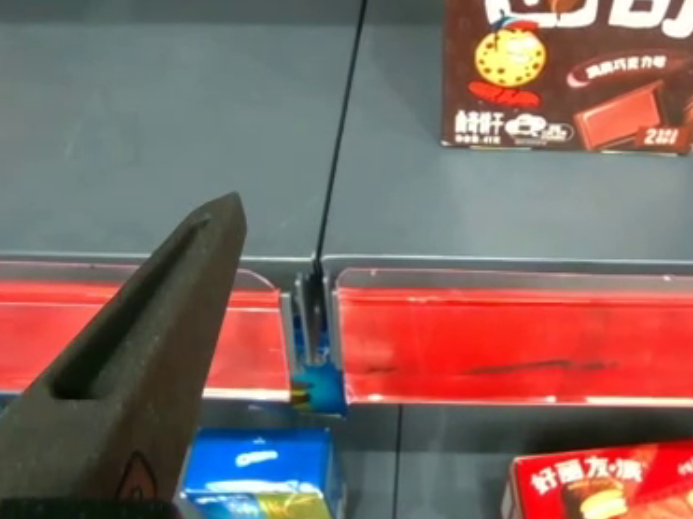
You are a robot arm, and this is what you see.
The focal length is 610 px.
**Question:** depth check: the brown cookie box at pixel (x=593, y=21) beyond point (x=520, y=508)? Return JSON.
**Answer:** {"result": false}

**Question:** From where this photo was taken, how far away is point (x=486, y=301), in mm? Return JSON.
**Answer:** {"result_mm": 211}

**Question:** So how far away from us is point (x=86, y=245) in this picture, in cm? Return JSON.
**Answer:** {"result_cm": 23.3}

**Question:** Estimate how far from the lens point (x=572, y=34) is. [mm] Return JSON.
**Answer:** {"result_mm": 202}

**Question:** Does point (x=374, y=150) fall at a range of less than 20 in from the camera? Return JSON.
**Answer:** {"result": true}

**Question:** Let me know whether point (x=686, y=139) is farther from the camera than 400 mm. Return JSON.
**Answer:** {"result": false}

